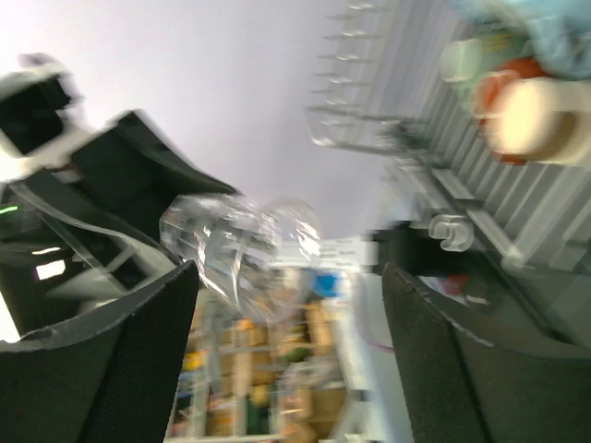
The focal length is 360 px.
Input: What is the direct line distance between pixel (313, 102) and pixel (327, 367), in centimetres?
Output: Approximately 307.0 centimetres.
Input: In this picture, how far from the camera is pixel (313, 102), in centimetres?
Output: Approximately 71.3 centimetres.
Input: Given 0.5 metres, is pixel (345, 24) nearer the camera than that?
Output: No.
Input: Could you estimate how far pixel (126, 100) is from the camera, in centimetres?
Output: Approximately 64.7 centimetres.
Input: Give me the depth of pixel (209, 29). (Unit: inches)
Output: Approximately 23.9 inches.
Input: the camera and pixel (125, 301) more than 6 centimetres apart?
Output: Yes.
